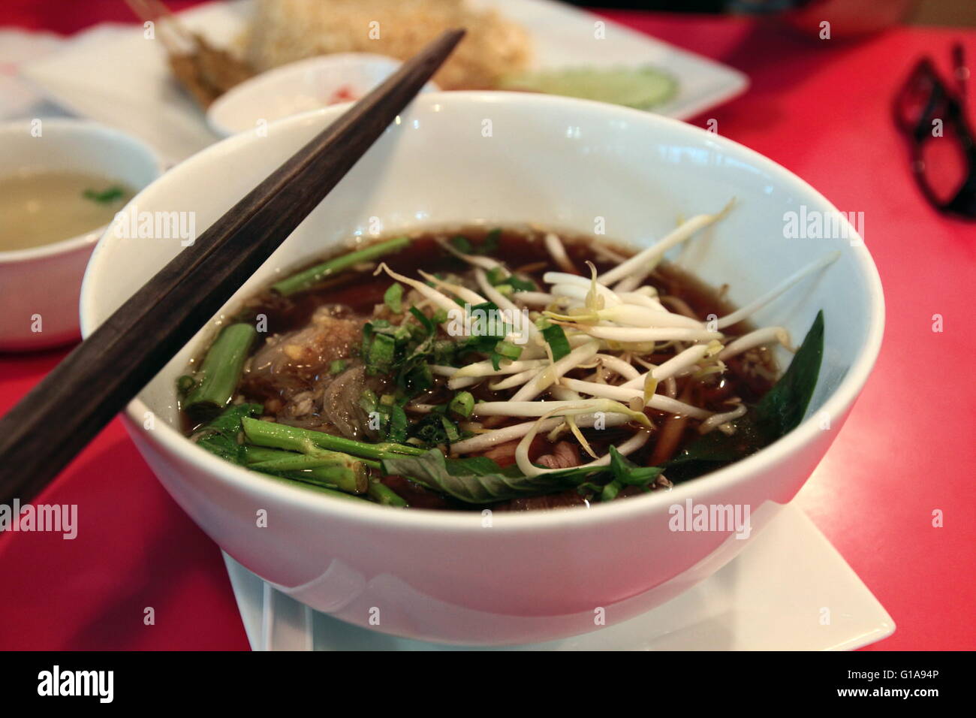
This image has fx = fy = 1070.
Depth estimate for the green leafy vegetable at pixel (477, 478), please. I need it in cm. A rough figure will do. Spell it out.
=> twenty-five centimetres
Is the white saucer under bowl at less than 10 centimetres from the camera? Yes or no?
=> no
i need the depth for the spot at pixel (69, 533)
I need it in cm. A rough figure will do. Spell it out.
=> thirty centimetres
